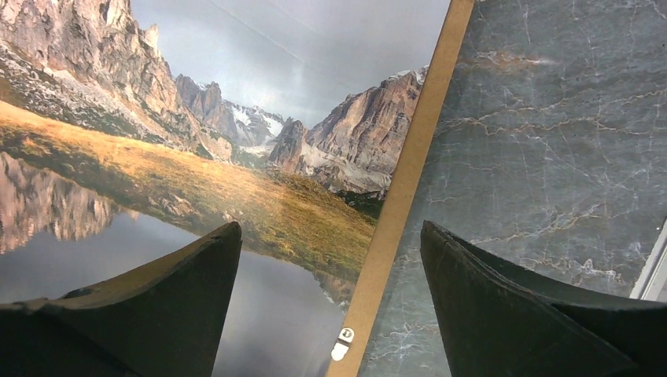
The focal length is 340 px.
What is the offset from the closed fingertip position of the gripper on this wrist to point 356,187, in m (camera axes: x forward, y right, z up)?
(0.021, 0.014, 0.018)

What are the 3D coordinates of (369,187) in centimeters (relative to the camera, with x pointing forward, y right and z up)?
(17.0, 1.9, 0.1)

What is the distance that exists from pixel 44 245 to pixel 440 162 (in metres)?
0.245

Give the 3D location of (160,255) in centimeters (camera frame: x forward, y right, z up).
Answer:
(19.9, -10.1, -3.9)

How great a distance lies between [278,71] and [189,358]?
123 millimetres

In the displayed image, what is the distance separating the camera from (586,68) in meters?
0.169

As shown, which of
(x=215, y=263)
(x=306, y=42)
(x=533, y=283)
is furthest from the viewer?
(x=306, y=42)

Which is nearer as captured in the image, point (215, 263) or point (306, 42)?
point (215, 263)

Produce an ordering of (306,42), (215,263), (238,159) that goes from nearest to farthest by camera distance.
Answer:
(215,263), (306,42), (238,159)

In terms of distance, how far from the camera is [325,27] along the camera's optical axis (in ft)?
0.499

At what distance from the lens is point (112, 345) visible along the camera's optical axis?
0.209ft

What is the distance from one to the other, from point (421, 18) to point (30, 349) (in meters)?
0.160

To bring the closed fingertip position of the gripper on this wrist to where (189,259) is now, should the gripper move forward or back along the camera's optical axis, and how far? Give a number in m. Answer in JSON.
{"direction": "back", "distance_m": 0.051}

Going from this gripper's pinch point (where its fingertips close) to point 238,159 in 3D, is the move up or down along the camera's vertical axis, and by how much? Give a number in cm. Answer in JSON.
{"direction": "up", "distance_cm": 3.3}

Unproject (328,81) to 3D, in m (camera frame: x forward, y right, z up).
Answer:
(0.158, -0.002, 0.051)

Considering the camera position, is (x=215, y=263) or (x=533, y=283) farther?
(x=215, y=263)

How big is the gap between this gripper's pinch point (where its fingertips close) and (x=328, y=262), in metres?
0.042

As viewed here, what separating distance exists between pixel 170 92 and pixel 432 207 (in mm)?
153

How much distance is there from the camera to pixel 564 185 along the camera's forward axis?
18.1 centimetres

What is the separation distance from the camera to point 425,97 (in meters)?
0.155

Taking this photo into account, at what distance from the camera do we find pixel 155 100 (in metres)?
0.175

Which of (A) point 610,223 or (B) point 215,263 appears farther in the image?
(A) point 610,223

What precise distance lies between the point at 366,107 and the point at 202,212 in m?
0.105

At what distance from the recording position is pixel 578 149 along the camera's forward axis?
177 millimetres

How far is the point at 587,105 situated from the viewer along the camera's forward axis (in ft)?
0.565

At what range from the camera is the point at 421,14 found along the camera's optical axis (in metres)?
0.145

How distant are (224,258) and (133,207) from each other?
100 millimetres
